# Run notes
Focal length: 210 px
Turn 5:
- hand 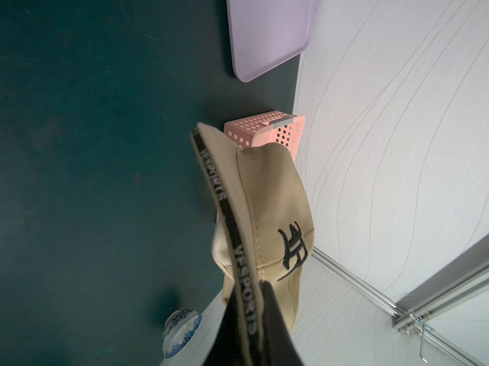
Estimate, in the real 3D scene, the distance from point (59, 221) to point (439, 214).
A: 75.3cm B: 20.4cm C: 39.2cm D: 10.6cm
A
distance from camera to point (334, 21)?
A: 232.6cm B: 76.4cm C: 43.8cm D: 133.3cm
C
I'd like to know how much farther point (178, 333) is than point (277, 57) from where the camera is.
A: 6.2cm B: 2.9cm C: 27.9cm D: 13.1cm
D
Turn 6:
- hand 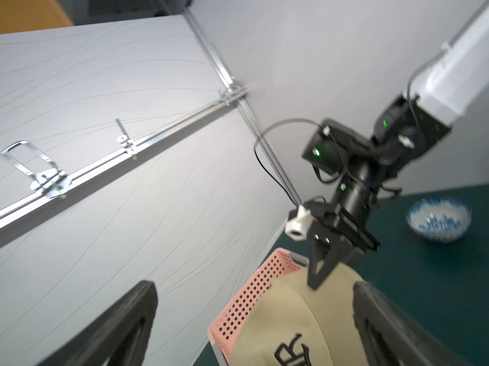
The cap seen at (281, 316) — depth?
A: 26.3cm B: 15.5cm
A
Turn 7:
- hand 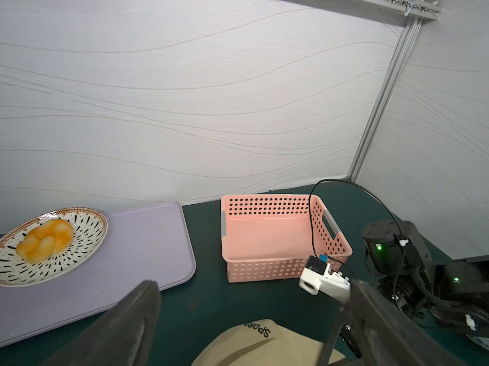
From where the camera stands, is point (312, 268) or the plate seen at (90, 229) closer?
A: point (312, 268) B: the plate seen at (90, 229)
A
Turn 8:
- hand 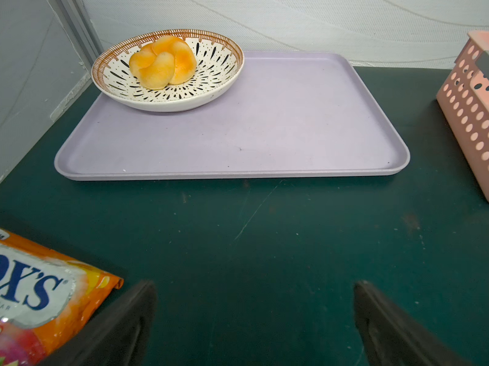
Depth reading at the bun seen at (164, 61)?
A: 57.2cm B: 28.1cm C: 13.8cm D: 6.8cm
B
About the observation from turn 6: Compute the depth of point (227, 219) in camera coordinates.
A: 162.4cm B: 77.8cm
B
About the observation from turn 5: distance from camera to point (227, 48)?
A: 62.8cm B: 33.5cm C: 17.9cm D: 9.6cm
B
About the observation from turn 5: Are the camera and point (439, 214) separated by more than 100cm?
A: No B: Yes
A
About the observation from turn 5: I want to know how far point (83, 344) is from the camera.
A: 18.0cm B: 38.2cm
B
